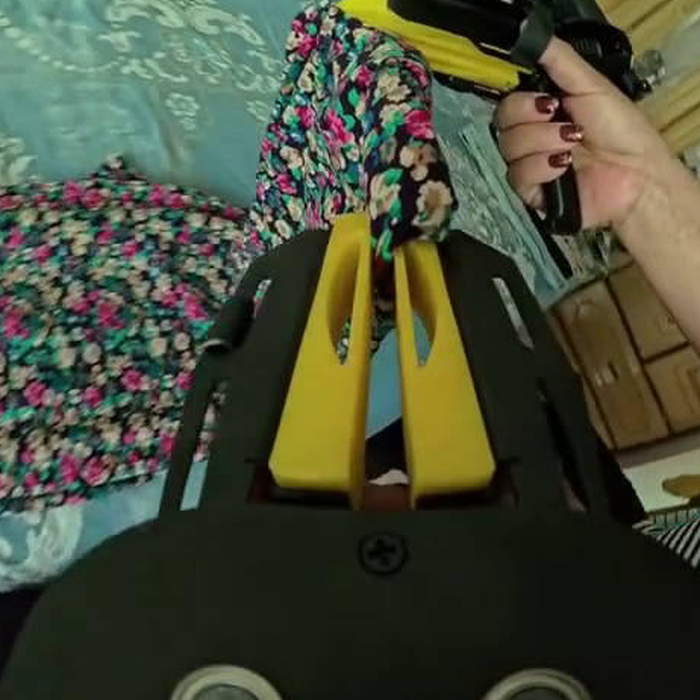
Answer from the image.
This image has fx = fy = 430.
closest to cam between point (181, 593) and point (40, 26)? point (181, 593)
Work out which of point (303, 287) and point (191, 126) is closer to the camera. point (303, 287)
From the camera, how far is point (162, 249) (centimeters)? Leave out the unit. 39.2
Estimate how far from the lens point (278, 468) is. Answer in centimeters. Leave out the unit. 7.1
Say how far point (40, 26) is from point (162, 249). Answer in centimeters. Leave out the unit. 36.6
